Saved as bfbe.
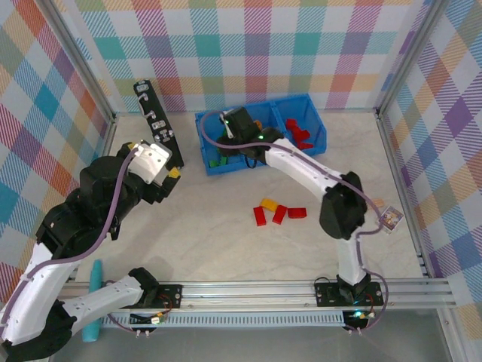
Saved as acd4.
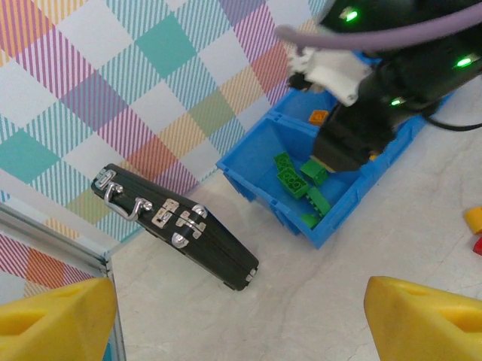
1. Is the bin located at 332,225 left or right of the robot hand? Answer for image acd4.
right
